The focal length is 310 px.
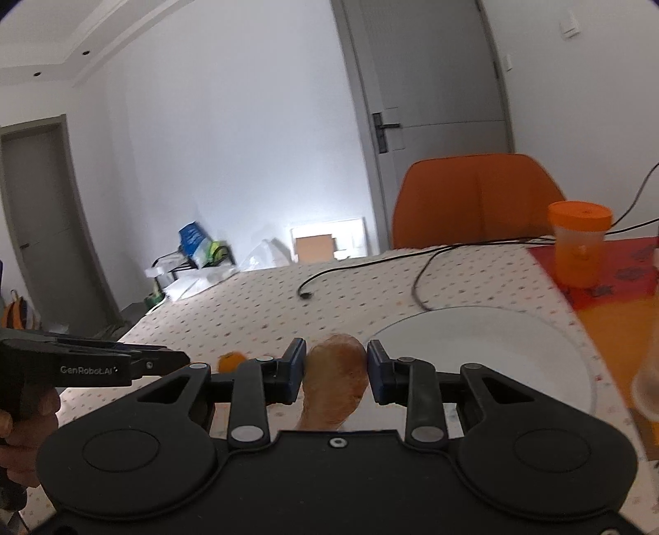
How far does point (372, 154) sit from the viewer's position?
63.94 inches

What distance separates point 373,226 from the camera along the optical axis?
70.72 inches

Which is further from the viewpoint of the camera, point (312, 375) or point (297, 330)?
point (297, 330)

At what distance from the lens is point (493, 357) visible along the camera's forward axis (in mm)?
254

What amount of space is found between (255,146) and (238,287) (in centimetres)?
143.2

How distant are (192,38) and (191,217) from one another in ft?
4.314

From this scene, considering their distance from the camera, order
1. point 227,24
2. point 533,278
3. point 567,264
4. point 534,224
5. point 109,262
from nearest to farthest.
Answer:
point 567,264
point 533,278
point 534,224
point 227,24
point 109,262

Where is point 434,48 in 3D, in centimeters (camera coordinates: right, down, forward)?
(53.2, -123.6, 130.8)

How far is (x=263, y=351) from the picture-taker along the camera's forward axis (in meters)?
0.362

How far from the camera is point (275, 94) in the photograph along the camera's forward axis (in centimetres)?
157.3

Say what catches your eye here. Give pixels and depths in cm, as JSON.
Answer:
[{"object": "plate", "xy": [494, 350], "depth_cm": 25.8}, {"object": "long pale-orange fruit", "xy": [335, 382], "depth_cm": 11.9}]

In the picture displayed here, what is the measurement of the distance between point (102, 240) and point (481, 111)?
3143mm

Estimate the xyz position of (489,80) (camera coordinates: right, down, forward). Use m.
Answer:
(0.843, -1.069, 1.320)

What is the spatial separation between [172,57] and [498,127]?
216.5 cm

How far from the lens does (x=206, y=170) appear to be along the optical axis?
1.836 meters

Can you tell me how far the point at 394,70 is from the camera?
140.9 centimetres

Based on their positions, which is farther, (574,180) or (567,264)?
(574,180)

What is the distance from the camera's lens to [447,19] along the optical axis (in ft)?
3.969
